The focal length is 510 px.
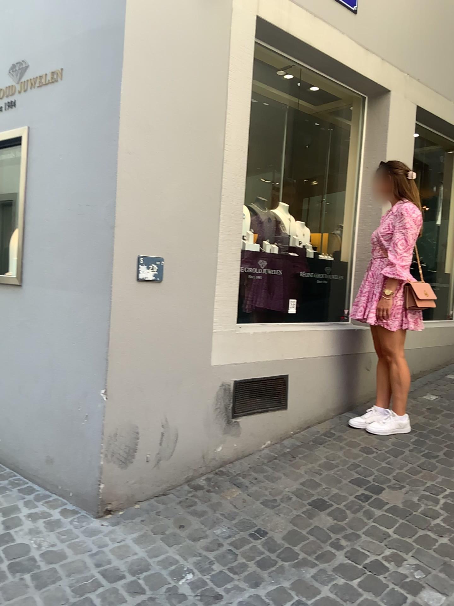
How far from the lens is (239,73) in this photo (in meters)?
2.73

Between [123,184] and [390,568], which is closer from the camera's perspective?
[390,568]

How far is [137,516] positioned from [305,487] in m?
0.86

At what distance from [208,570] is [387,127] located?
3115 millimetres

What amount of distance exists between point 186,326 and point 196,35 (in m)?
1.45

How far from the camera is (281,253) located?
3648 millimetres

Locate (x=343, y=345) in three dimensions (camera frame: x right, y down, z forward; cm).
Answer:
(80, 31, 351)

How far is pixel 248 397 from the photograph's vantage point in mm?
2951

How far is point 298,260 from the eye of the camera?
3.65 meters

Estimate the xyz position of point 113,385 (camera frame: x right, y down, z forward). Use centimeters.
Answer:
(-53, 39, 234)

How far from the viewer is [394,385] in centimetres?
329

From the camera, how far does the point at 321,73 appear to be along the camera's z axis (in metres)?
3.46

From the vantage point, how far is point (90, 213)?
2.38 meters

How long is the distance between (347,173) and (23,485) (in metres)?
3.14

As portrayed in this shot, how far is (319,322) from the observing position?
346cm

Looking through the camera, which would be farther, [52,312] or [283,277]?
[283,277]

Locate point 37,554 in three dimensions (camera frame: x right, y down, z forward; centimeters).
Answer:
(-76, 101, 203)

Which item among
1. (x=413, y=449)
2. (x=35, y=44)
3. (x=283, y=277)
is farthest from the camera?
(x=283, y=277)

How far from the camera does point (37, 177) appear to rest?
2.63 meters

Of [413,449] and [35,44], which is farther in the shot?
[413,449]

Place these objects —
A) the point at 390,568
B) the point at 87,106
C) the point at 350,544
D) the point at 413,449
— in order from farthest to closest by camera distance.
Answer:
the point at 413,449 → the point at 87,106 → the point at 350,544 → the point at 390,568

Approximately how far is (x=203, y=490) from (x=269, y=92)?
9.74ft

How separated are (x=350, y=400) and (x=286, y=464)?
3.23 ft
